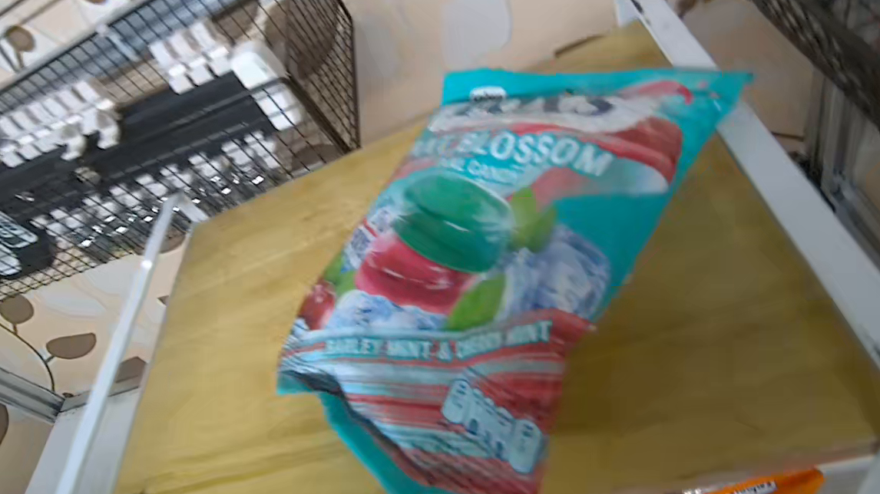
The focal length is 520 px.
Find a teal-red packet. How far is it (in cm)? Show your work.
Position in the image: (479, 270)
Edges: (387, 489), (577, 74)
Size in the image = √((577 - 387)² + (489 - 74)²) = 456 px
Physical size ≈ 15.2 cm
Depth = focal length · physical size / size in the image = 520 · 15.2 / 456 = 17.3 cm
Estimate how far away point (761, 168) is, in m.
0.155
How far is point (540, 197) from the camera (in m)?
0.163
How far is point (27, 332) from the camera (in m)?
0.776
